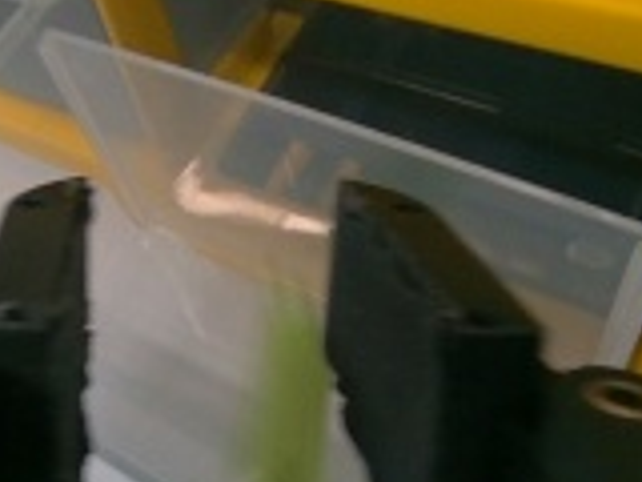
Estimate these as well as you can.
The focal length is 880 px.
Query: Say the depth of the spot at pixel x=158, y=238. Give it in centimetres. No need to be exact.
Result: 25cm.
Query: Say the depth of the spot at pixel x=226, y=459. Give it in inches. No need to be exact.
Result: 9in.
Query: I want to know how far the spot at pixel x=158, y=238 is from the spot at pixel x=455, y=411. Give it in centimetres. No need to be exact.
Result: 18cm.
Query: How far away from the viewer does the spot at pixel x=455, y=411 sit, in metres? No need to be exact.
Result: 0.08m.
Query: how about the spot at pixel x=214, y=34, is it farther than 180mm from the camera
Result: Yes.
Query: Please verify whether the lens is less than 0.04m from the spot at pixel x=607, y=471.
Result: No.
